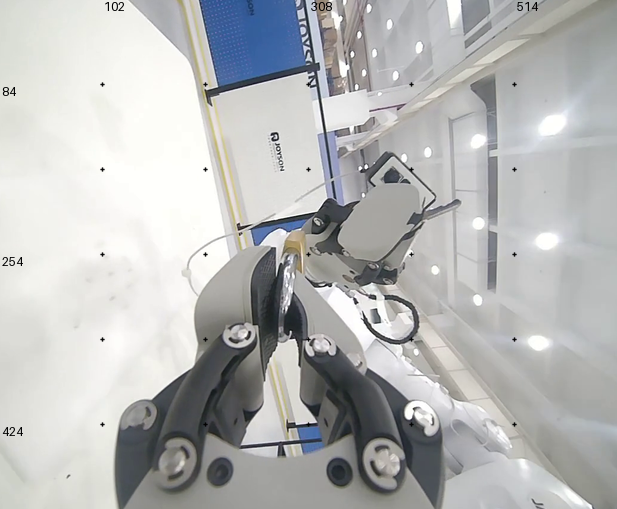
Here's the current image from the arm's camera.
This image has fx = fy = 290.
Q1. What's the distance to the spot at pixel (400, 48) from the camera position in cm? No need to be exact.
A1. 730 cm.

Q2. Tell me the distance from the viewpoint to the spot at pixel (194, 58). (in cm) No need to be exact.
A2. 250 cm.

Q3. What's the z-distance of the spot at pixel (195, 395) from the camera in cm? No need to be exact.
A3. 7 cm.

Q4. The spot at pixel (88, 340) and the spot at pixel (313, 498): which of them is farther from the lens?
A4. The spot at pixel (88, 340).

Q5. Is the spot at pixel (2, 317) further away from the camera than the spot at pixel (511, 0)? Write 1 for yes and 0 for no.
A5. 0

